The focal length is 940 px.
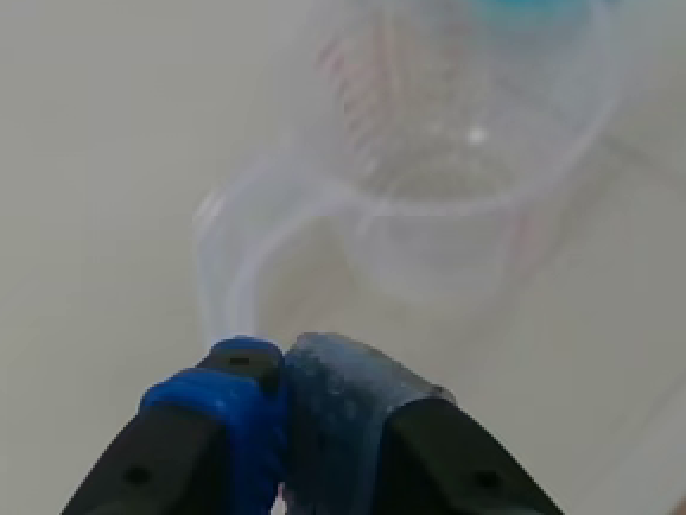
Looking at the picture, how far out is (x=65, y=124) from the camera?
1.270ft

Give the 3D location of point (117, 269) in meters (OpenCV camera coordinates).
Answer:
(-0.086, 0.004, 0.350)

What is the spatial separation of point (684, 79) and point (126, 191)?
0.210m

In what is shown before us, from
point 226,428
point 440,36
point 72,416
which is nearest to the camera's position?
point 226,428

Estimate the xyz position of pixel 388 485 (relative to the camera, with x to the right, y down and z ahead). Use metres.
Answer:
(0.005, 0.026, 0.105)

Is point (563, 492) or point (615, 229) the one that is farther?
point (615, 229)

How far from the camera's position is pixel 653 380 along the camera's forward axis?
12.20 inches

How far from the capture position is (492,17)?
38.4cm

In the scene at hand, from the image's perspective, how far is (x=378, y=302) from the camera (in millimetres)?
334

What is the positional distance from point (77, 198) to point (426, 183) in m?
0.136

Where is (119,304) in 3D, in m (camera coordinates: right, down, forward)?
(-0.083, 0.018, 0.342)

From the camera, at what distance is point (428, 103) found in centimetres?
37.0

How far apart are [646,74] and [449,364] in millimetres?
135

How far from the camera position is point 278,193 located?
275 millimetres

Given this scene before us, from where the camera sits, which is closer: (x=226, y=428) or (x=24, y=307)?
(x=226, y=428)

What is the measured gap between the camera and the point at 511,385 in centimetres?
31.4

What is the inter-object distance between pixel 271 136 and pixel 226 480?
276 mm

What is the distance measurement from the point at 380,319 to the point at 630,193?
3.79 inches

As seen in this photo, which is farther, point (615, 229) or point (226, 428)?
point (615, 229)

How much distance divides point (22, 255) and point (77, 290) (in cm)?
3.1

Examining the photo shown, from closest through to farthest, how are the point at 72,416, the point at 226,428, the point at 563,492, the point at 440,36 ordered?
1. the point at 226,428
2. the point at 563,492
3. the point at 72,416
4. the point at 440,36

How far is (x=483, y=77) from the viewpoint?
374 millimetres

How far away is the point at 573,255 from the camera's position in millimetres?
334
